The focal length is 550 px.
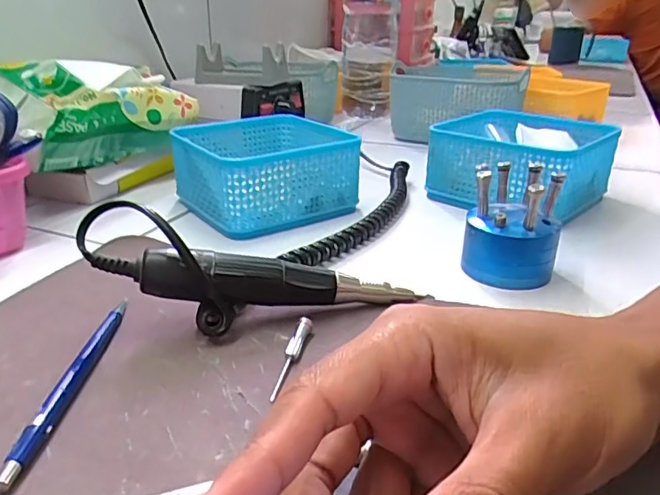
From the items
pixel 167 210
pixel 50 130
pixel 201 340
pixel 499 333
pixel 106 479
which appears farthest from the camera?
pixel 167 210

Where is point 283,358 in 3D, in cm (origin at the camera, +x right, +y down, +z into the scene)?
(-2.3, 5.5, 27.4)

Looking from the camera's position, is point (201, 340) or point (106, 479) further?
point (201, 340)

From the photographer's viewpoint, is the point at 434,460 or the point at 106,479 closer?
the point at 434,460

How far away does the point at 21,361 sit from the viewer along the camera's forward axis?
27.2cm

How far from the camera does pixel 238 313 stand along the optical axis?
1.044 ft

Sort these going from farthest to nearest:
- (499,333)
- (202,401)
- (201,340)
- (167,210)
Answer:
(167,210) → (201,340) → (202,401) → (499,333)

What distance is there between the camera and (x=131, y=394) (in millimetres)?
250

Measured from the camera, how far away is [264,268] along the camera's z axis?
11.73 inches

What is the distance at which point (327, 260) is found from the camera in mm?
382

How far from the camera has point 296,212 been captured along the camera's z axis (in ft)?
1.449

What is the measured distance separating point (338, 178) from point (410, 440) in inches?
11.83

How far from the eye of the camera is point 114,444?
0.222m

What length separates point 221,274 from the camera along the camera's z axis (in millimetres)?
288

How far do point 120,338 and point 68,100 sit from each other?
0.251 metres

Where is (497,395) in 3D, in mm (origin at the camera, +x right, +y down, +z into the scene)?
(46, 41, 154)

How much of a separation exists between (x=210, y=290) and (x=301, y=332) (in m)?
0.052

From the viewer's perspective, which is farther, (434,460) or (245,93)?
(245,93)

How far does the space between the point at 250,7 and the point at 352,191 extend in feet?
1.757

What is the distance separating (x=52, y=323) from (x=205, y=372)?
0.106 meters

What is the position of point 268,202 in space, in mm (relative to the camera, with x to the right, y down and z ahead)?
(-47, -35, 422)

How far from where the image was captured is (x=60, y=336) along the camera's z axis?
0.295 m

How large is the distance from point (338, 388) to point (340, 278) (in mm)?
173
